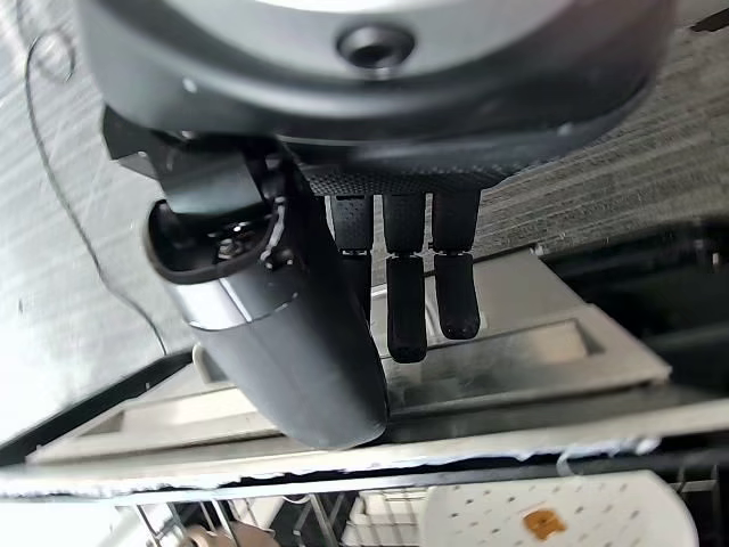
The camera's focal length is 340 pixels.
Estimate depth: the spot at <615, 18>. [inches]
1.8 inches
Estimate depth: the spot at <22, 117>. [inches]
32.5 inches
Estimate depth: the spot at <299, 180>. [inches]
2.6 inches
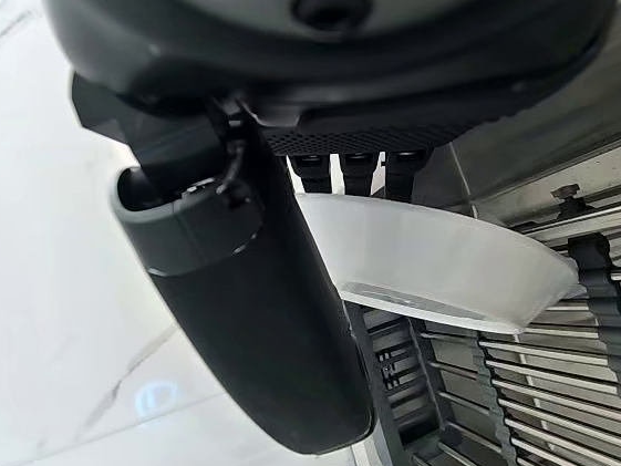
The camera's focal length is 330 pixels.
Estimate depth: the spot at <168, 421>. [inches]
16.2 inches
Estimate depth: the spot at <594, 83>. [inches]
5.9 inches
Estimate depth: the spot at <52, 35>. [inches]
18.6 inches
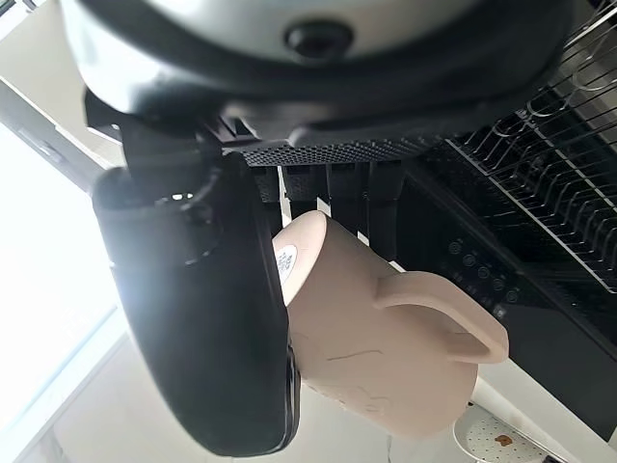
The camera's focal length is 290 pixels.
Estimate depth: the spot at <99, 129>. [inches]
2.1 inches
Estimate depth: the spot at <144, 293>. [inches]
2.2 inches
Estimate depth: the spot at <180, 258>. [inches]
2.2 inches
